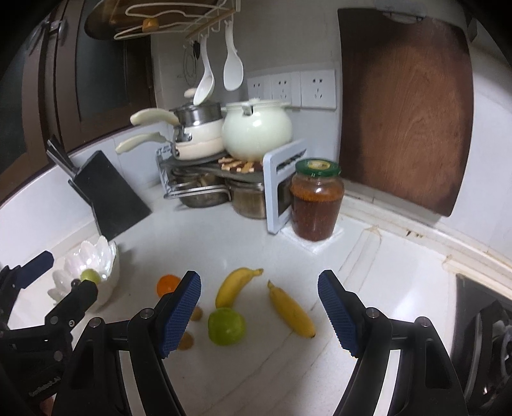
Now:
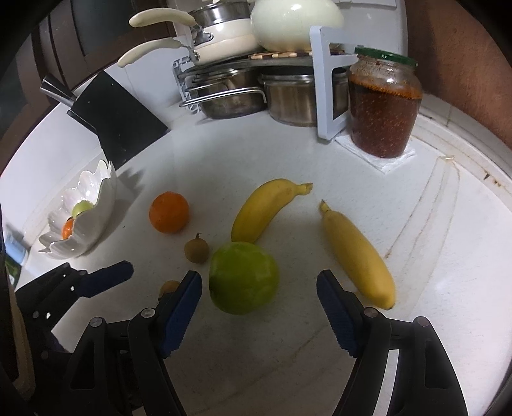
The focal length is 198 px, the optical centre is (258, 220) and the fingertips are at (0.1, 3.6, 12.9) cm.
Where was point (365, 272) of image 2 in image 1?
[296, 321]
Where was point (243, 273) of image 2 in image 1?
[226, 321]
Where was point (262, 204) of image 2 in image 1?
[232, 284]
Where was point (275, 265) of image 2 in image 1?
[243, 319]
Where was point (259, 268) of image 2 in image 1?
[235, 320]
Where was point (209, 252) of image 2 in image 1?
[202, 314]
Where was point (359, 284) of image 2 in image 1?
[292, 327]
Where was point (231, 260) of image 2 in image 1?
[218, 315]
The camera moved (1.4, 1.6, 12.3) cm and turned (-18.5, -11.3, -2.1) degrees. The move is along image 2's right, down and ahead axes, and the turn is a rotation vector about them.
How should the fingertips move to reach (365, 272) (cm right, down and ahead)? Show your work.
In image 1: (296, 321)
Lens distortion: too large to triangulate
Depth ~ 12.0 cm
Right of the camera ~ 7.4 cm
Down from the camera ~ 3.6 cm
From the fingertips = (right, down, depth) - fingertips = (7.4, 3.6, 12.0) - (0.1, 3.6, 12.9) = (7.3, 0.0, -0.9) cm
Between the fingers? no
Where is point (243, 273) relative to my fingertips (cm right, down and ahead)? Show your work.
In image 1: (226, 321)
Lens distortion: too large to triangulate
Depth ~ 11.5 cm
Right of the camera = (x - centre x) * depth / focal length = (243 - 258) * 11.5 / 198 = -0.9 cm
Down from the camera = (y - centre y) * depth / focal length = (273 - 220) * 11.5 / 198 = 3.1 cm
From the fingertips = (right, down, depth) - fingertips = (-0.9, 3.1, 11.5) - (0.1, 3.6, 12.9) = (-1.0, -0.5, -1.4) cm
Between the fingers? yes
